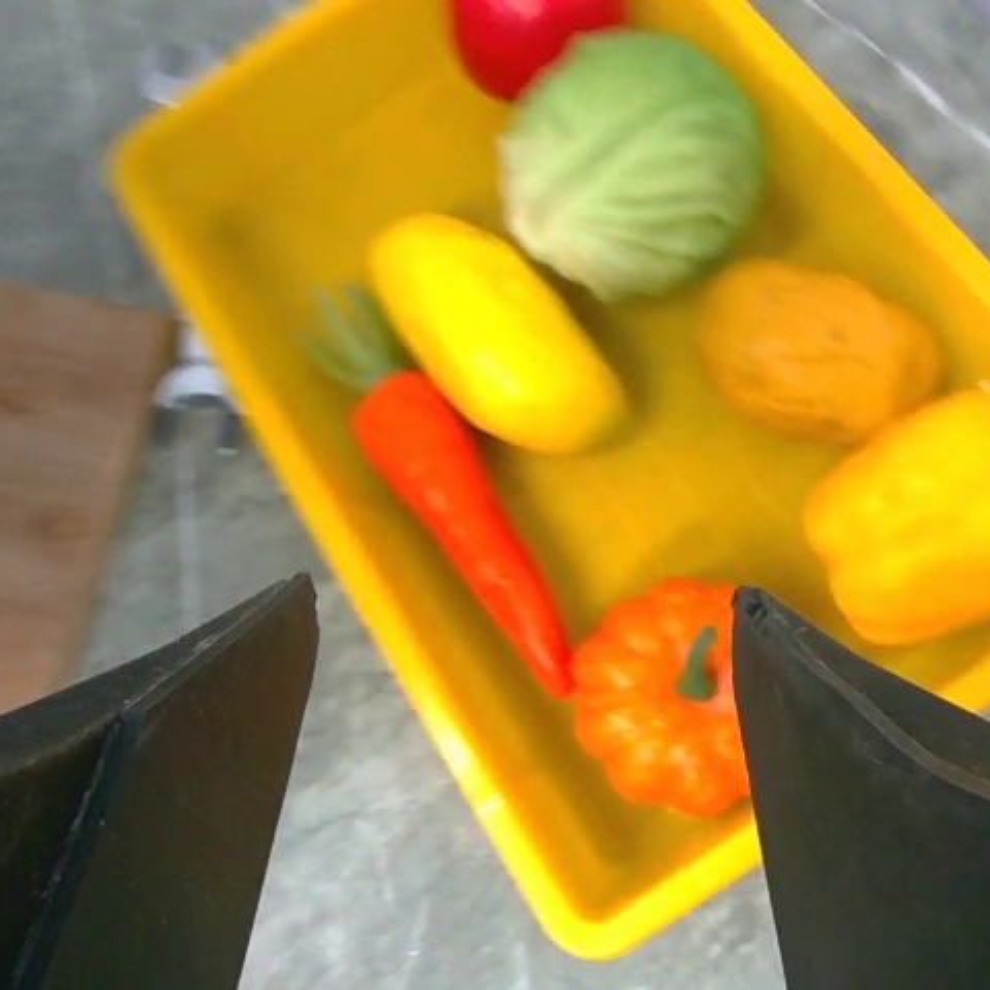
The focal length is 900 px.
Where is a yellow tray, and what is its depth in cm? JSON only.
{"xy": [326, 139], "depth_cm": 41.5}
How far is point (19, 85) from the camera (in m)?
0.472
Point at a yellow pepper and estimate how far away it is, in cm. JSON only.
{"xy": [951, 526], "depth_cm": 28.0}
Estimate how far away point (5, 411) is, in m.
0.417
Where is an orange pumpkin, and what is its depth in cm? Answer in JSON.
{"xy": [654, 706], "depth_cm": 29.7}
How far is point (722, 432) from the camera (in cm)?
36.4
